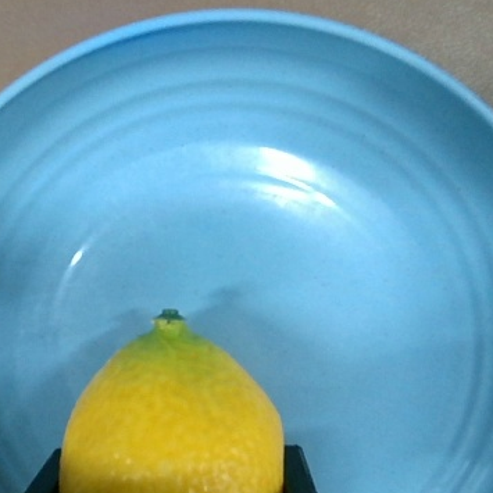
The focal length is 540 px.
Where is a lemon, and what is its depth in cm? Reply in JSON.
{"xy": [171, 474], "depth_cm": 11.7}
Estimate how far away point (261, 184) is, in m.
0.16
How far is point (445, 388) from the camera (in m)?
0.17
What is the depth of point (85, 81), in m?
0.15
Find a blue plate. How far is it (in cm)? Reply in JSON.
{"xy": [272, 175], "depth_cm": 16.0}
